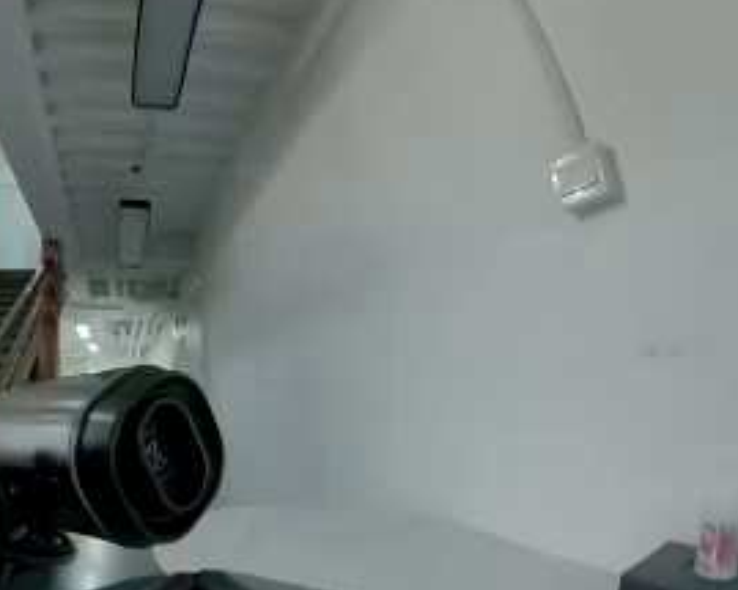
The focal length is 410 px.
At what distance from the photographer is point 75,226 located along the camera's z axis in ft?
8.897

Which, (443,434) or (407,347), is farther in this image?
(407,347)

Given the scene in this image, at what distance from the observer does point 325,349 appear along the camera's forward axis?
1.382 m

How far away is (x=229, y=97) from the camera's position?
2.008 m

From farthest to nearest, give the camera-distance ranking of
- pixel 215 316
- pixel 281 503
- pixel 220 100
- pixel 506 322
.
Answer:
pixel 215 316, pixel 220 100, pixel 281 503, pixel 506 322

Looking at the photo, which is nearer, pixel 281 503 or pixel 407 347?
pixel 407 347

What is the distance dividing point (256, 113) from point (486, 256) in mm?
1720

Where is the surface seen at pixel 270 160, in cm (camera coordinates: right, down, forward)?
(-42.7, -63.8, 190.9)

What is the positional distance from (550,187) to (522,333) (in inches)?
10.03

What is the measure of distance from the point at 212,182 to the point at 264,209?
97.1cm

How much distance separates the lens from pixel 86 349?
3.788 metres

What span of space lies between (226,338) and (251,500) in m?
0.979

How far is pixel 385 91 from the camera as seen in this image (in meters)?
1.185

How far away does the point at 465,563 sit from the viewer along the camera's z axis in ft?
2.076

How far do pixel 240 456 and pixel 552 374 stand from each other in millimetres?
1744

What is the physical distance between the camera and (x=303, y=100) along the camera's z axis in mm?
1642

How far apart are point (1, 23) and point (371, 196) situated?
1457 mm

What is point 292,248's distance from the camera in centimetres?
166.1

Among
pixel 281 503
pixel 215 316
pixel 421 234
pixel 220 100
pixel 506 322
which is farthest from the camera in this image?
pixel 215 316

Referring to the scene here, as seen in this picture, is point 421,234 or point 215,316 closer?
point 421,234

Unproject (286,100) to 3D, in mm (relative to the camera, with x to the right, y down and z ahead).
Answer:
(-312, -866, 1786)

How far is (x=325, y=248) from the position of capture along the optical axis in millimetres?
1439

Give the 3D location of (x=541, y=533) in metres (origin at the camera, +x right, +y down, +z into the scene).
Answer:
(0.324, 0.387, 0.681)
